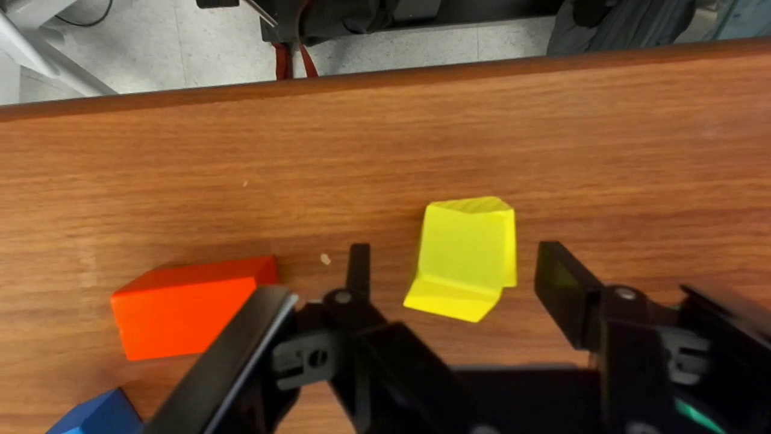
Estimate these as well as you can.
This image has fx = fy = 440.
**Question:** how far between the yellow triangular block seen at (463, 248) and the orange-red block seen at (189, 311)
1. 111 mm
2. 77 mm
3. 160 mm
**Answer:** 1

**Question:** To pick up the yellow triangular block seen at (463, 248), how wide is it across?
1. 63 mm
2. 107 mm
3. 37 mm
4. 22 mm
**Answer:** 3

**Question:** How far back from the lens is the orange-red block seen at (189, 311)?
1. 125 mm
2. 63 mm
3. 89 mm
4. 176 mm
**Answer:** 4

